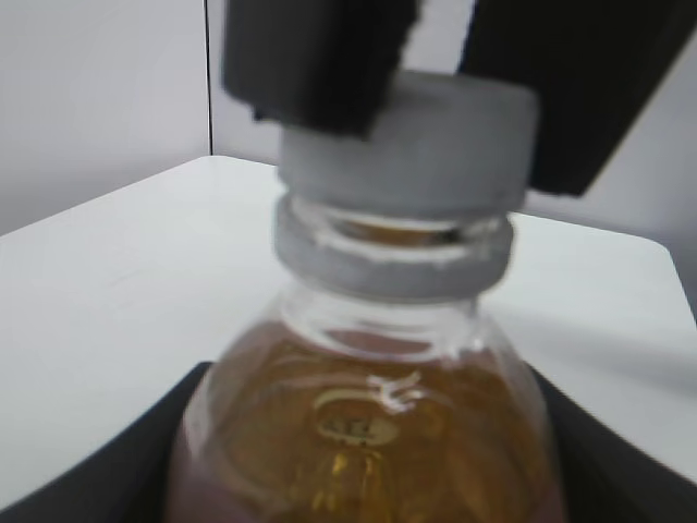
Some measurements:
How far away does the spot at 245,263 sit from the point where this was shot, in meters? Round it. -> Estimated at 0.38 m.
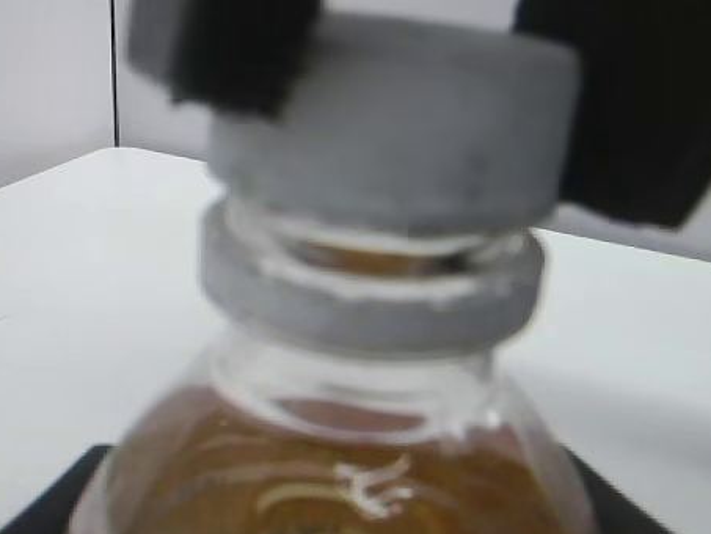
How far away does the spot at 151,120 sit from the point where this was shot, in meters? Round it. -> Estimated at 0.59 m.
